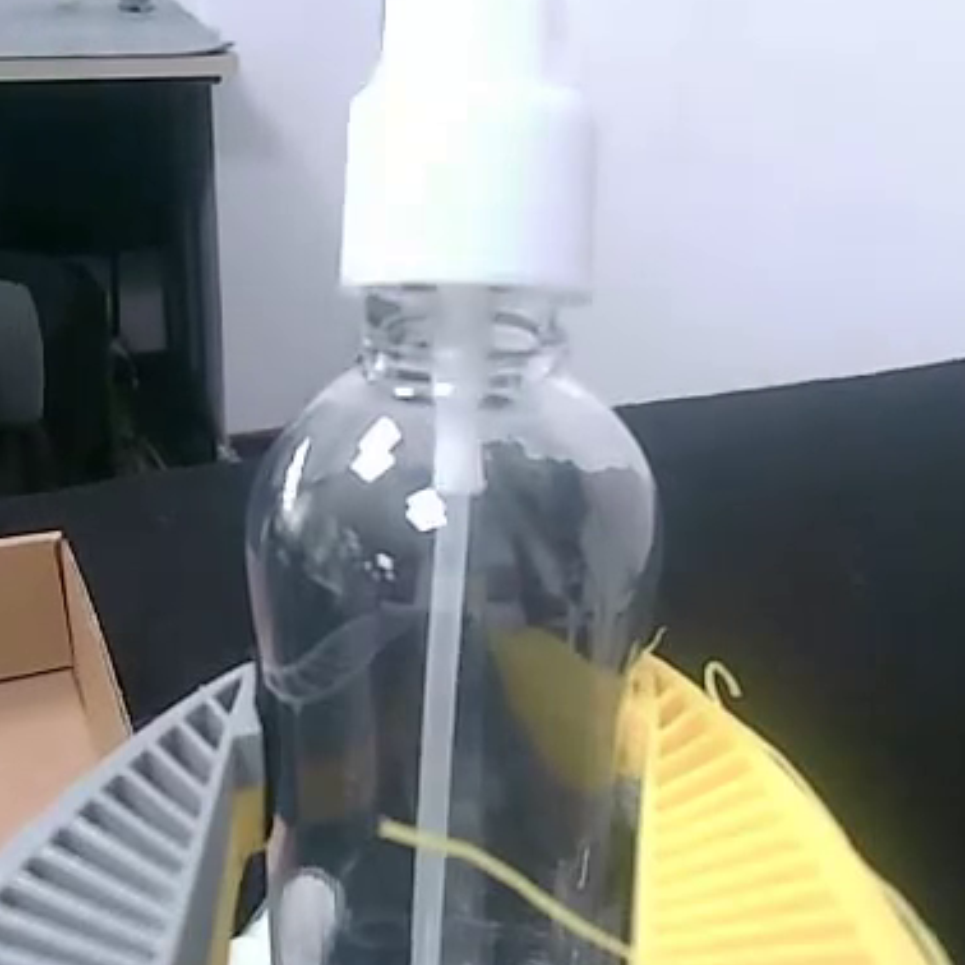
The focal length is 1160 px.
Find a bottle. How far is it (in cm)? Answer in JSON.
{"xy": [453, 557], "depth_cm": 10.2}
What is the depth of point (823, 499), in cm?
56.1
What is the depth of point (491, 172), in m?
0.10
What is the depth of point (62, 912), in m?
0.09
